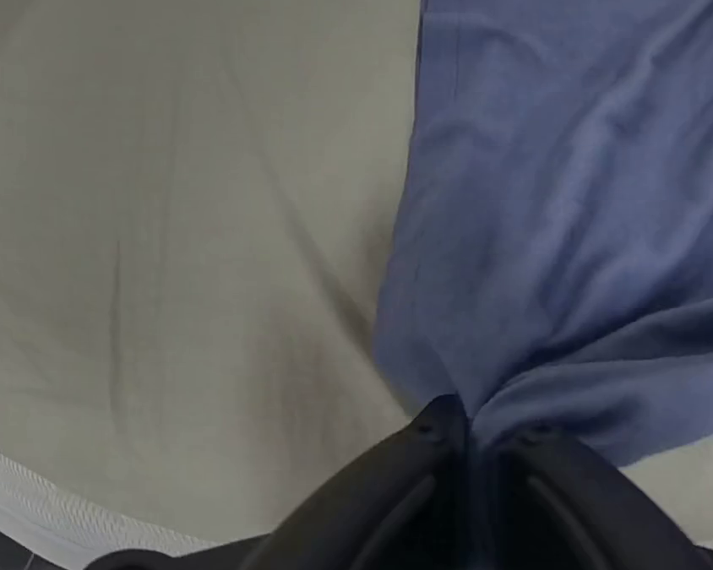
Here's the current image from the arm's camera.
The spot at (183,216) appears at a camera distance of 22.6 cm.
Between the spot at (593,501) and the spot at (130,88), the object deeper in the scene is the spot at (130,88).
In this photo, of the spot at (681,198) and the spot at (651,485), the more distant one is the spot at (681,198).
The picture puts the spot at (389,293) at a depth of 19.0 cm.
The spot at (662,541) sits 5.4 cm from the camera.
The spot at (681,198) and the spot at (130,88) are 31.9 cm apart.
The 3D distance between the spot at (662,541) and the spot at (651,485) comes to 11.9 cm.
